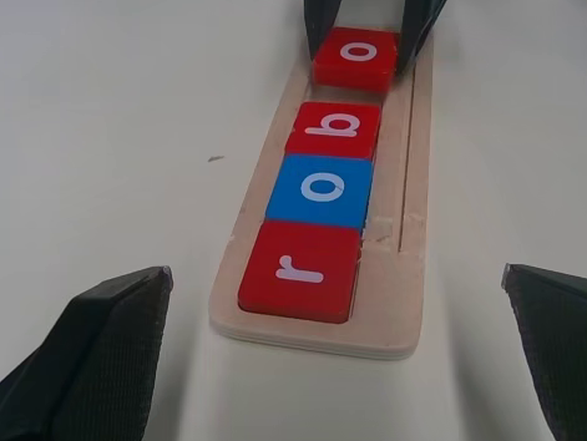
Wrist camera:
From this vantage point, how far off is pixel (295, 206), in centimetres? ~14.6 centimetres.
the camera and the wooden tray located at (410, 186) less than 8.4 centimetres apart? No.
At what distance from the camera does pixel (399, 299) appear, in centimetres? ~13.2 centimetres.
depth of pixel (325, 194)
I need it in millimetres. ~148 millimetres.
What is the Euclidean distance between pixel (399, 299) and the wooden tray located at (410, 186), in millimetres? ~46 millimetres.
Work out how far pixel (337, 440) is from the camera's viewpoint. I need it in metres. ~0.117 metres.
